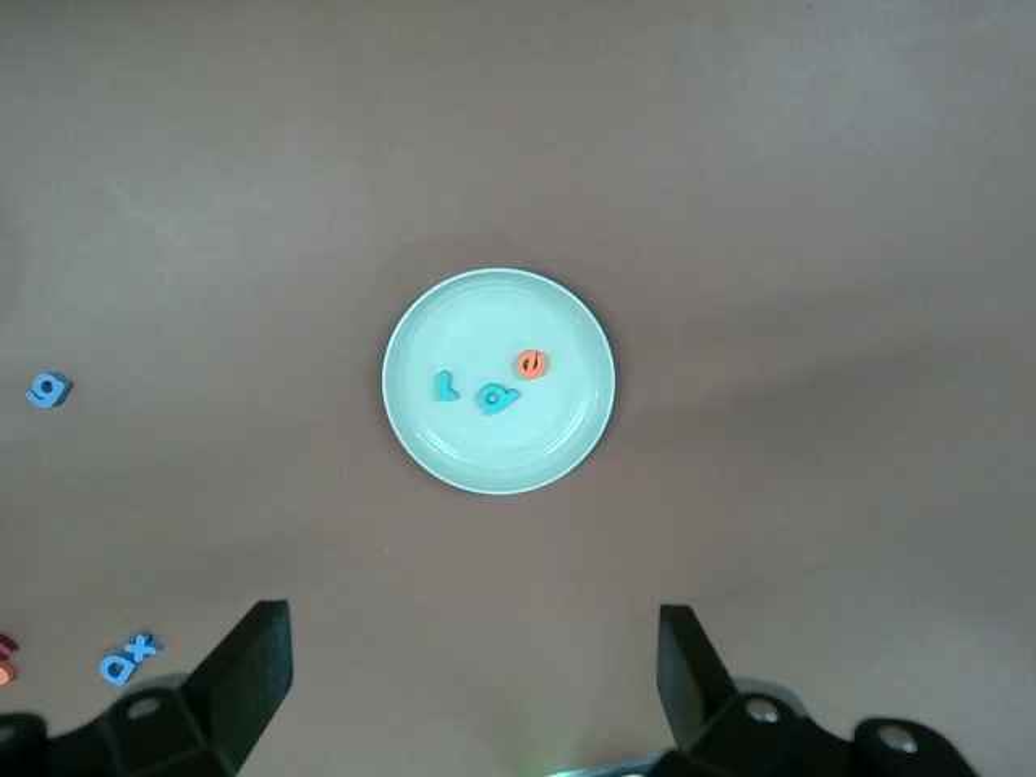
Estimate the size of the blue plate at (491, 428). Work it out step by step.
True size: about 19.9 cm
Edge pixels: (382, 382), (614, 382)
Apparent size = 614 - 382 = 232 px
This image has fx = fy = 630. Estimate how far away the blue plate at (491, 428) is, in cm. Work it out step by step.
Distance = focal length * true size / apparent size = 630 * 19.9 / 232 = 54.0 cm
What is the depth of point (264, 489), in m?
0.579
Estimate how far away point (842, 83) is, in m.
0.509
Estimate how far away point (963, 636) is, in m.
0.635
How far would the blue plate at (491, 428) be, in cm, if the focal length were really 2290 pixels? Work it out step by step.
Distance = focal length * true size / apparent size = 2290 * 19.9 / 232 = 196.4 cm
